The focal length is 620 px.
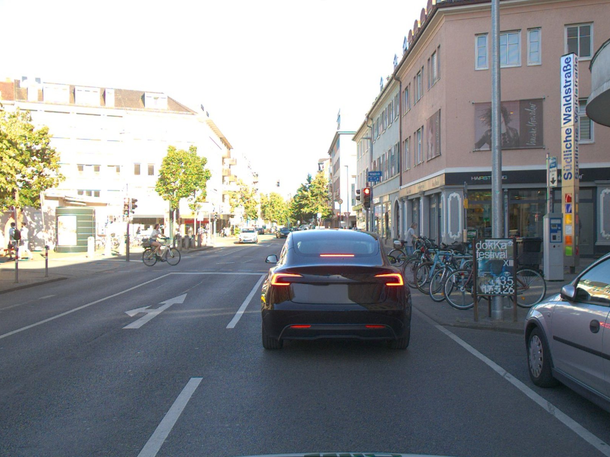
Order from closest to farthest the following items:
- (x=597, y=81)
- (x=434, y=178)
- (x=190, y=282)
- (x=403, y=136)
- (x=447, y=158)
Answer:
(x=597, y=81), (x=190, y=282), (x=447, y=158), (x=434, y=178), (x=403, y=136)

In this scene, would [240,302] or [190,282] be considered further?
[190,282]

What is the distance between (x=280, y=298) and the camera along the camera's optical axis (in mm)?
7066

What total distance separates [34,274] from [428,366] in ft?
59.9

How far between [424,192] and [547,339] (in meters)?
28.0

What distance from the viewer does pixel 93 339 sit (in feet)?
27.8

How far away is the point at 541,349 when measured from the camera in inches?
234

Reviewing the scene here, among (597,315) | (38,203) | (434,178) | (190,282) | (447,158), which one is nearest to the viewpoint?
(597,315)

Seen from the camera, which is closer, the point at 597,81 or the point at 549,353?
the point at 549,353

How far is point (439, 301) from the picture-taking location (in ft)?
39.9

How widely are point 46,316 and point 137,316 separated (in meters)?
1.90

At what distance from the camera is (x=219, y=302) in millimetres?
12216

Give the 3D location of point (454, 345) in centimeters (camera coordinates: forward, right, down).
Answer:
(789, 192, 143)

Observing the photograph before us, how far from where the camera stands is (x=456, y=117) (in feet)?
92.9

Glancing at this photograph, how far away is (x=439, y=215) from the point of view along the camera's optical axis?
1230 inches

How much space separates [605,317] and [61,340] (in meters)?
6.91

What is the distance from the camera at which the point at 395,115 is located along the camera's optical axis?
43223 mm

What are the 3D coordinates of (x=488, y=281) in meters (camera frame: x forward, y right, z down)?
(9.67, 2.91, 0.80)

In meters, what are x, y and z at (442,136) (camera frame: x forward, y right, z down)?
(29.11, 6.56, -4.19)

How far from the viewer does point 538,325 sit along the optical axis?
6.23 meters

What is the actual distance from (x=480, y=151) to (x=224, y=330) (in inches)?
849

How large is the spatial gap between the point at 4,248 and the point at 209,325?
98.9 feet

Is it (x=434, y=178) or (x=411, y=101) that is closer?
(x=434, y=178)
